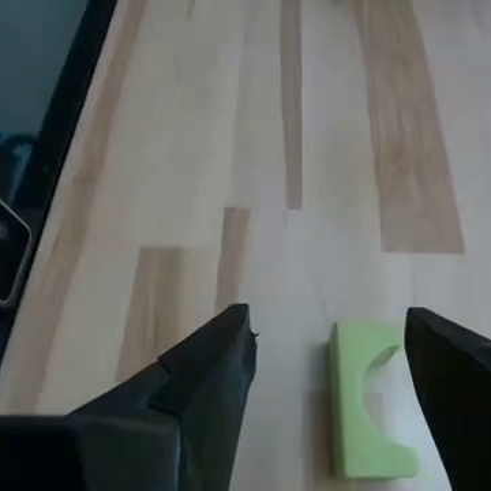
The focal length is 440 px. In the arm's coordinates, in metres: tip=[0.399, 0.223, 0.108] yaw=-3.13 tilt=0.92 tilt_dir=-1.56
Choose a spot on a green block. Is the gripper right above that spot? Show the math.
Green block: pixel (371, 457)
Going straight down, the gripper lands at: (314, 412)
Gap right in the image ≈ 0.020 m
Gap up in the image ≈ -0.021 m
Image right, in the arm's axes = (cos(yaw), sin(yaw)) = (cos(-3.13), sin(-3.13)) = (-1.000, -0.012)
Image up, in the arm's axes = (-sin(yaw), cos(yaw)) = (0.012, -1.000)
Move = gap right × image right + gap up × image up = 0.020 × (-1.000, -0.012) + (-0.021) × (0.012, -1.000) = (-0.020, 0.021) m
Goal = tip + move = (0.399, 0.223) + (-0.020, 0.021) = (0.379, 0.244) m
Length of the move = √((-0.020)² + 0.021²) = 0.029 m
Lined up (within 0.02 m)? 0.029 ≥ 0.02, so no
